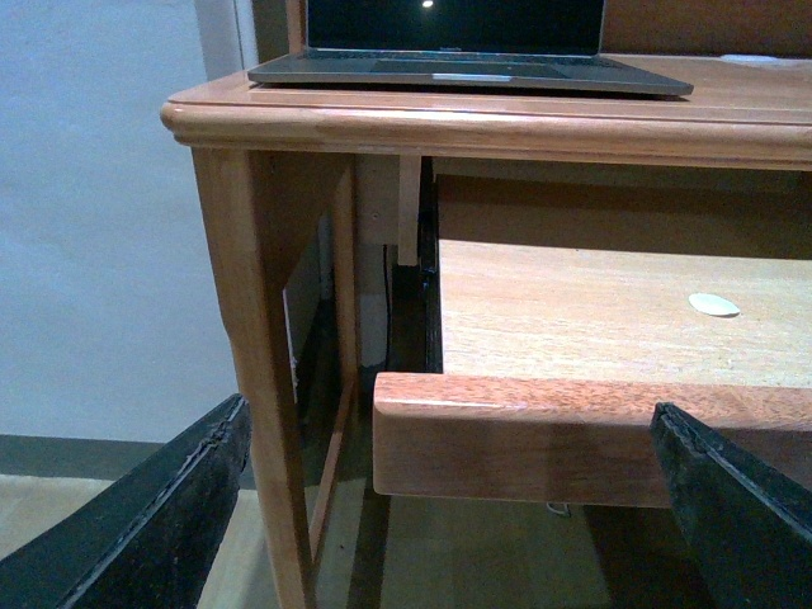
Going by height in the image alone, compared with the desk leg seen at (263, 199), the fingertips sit lower.
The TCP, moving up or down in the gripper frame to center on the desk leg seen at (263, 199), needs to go 4 centimetres down.
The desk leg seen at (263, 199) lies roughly 29 centimetres from the fingertips.
